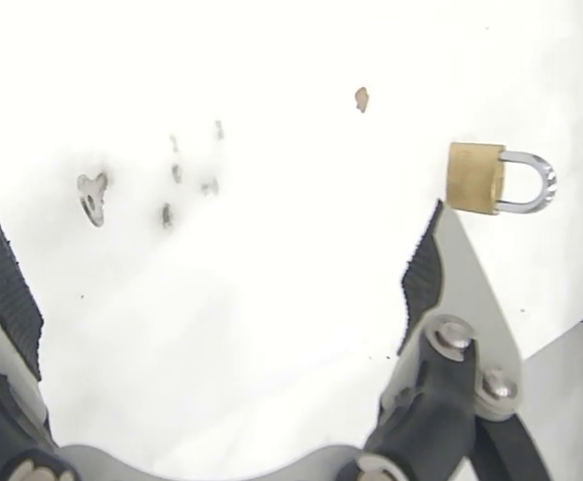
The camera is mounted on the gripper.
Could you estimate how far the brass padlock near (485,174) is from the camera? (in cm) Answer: roughly 29.6 cm
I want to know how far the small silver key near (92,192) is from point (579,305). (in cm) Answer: roughly 50.2 cm
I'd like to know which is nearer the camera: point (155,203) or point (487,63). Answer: point (155,203)
